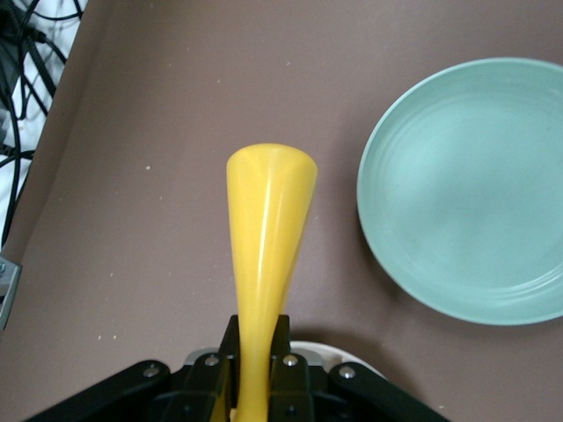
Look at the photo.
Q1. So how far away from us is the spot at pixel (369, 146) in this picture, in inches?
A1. 10.7

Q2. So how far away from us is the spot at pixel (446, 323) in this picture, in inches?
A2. 10.9

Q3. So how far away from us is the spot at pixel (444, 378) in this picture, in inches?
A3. 10.8

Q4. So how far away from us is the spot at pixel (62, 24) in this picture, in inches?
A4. 15.8

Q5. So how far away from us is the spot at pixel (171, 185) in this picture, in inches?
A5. 13.7

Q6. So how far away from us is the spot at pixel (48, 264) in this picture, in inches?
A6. 15.1

